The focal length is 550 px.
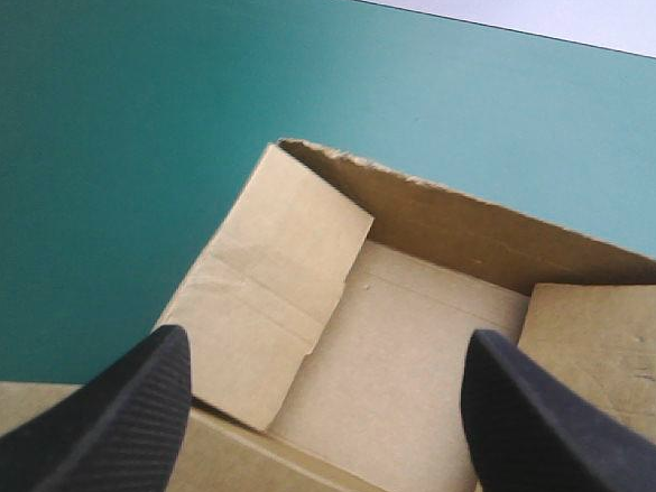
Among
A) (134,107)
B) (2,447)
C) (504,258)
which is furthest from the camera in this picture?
(134,107)

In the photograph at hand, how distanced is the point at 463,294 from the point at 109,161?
347 millimetres

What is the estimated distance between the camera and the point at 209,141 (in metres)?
0.53

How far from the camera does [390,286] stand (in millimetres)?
460

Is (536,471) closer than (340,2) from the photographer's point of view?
Yes

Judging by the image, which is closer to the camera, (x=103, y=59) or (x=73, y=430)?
(x=73, y=430)

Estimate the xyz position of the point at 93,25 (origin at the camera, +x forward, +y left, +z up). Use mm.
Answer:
(602, 258, 244)

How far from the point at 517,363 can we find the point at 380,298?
1.161 ft

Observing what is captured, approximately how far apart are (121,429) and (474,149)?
1.566ft

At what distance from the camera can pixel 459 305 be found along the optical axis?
1.476ft

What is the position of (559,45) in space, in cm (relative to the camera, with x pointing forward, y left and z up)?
(56.8, -23.7, 20.6)

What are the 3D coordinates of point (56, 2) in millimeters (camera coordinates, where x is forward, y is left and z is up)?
(619, 308, 277)

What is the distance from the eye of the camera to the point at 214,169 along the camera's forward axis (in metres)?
0.52

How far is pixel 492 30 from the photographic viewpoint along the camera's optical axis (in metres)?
0.58

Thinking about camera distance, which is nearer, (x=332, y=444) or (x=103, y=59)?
(x=332, y=444)

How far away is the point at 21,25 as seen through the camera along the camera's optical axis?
1.988 ft

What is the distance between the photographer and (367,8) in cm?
60.0

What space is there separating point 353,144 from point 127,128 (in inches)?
8.81

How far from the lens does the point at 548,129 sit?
20.63 inches

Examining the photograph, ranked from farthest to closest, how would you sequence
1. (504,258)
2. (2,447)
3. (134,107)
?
(134,107), (504,258), (2,447)

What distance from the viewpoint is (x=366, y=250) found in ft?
1.56

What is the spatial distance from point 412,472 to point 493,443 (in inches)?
12.72

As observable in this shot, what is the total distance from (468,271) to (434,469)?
15.1 cm
